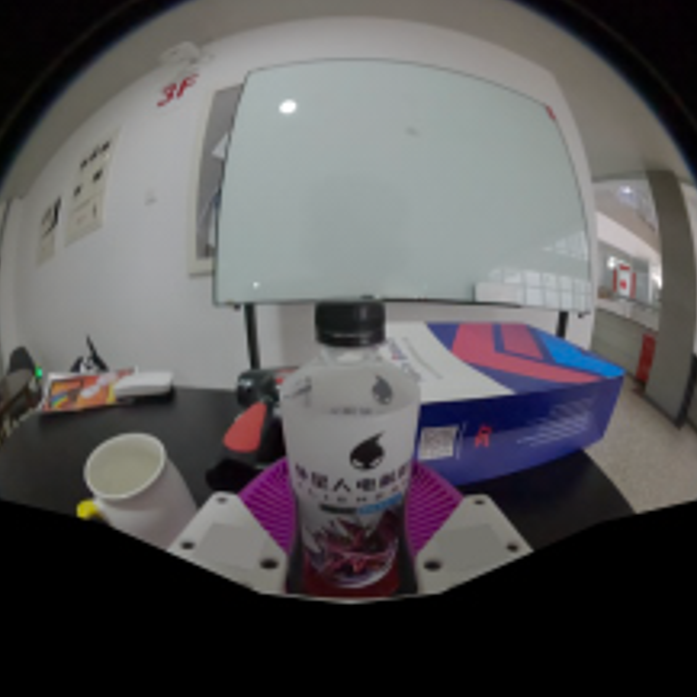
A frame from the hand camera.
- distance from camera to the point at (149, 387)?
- 49.9 cm.
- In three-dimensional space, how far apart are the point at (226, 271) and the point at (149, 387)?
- 39.1 cm.
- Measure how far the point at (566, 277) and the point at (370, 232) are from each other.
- 68.8 cm.
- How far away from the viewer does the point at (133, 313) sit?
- 111.2 cm.
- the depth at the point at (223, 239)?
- 70.7 cm.
